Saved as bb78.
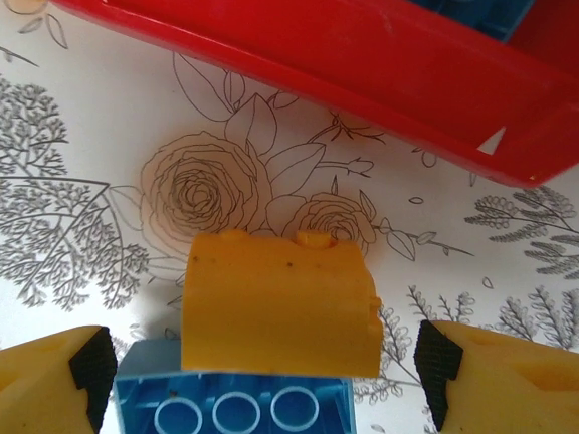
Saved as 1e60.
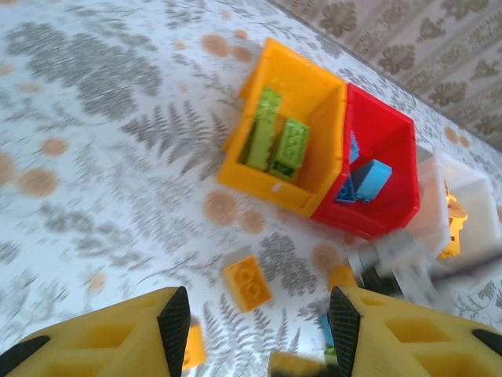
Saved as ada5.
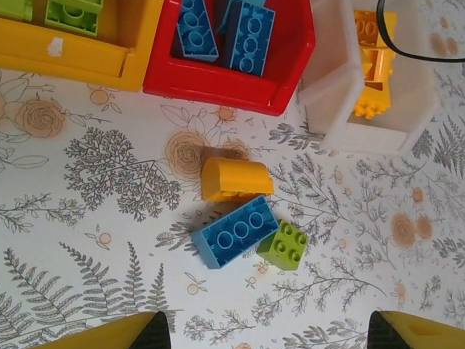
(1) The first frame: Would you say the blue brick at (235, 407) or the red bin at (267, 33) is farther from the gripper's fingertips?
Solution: red bin
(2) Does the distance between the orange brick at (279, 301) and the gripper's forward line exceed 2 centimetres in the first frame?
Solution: no
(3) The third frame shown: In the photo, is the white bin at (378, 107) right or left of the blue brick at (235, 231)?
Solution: right
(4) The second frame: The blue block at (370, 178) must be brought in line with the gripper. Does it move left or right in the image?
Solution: left
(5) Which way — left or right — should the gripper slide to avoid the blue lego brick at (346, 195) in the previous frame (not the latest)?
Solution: left
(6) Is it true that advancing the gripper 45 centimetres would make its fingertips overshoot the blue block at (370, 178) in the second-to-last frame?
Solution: yes
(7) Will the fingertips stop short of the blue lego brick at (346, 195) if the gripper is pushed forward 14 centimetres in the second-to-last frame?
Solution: yes
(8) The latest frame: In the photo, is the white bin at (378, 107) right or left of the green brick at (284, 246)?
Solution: right
